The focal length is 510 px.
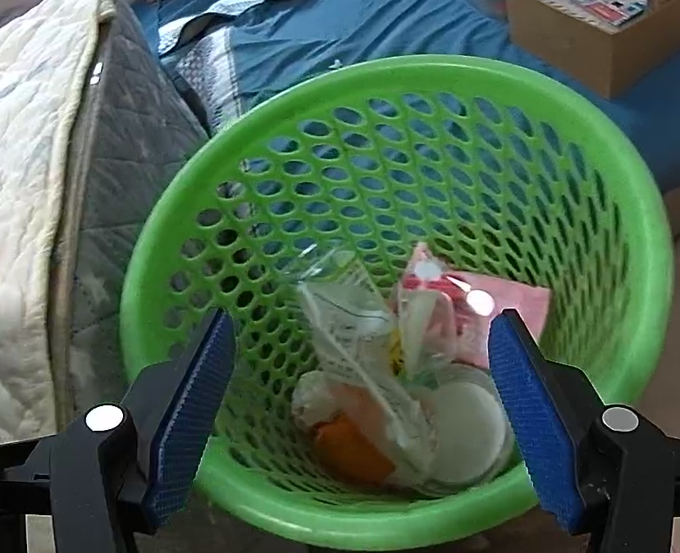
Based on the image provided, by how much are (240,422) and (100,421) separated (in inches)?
7.95

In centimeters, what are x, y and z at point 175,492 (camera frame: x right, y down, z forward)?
(-2.8, 3.8, 7.9)

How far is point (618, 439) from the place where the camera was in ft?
0.238

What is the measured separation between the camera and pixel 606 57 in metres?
0.540

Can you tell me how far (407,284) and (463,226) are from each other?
64 mm

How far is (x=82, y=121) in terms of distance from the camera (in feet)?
1.073

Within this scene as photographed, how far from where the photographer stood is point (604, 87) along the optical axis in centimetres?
58.2

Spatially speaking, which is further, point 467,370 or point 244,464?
point 467,370

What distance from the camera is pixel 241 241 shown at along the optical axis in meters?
0.332

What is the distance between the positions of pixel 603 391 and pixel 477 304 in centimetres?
19.7

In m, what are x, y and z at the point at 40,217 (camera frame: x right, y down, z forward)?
(-0.178, -0.028, 0.262)

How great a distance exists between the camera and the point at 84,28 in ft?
1.360

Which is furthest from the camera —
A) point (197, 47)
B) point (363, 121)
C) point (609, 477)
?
point (197, 47)

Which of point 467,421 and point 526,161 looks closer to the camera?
point 526,161

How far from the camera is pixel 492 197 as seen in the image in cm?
34.5

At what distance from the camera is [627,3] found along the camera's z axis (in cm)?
55.1

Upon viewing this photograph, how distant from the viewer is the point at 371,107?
32.3cm

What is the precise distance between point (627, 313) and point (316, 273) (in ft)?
0.708

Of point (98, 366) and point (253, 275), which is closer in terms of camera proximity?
point (98, 366)

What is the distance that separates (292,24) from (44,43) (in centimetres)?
58.5

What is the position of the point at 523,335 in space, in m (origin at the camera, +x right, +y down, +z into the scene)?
(0.041, 0.014, 0.109)

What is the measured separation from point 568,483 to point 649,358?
0.118 metres

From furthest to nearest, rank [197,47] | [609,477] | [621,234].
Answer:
[197,47] > [621,234] > [609,477]
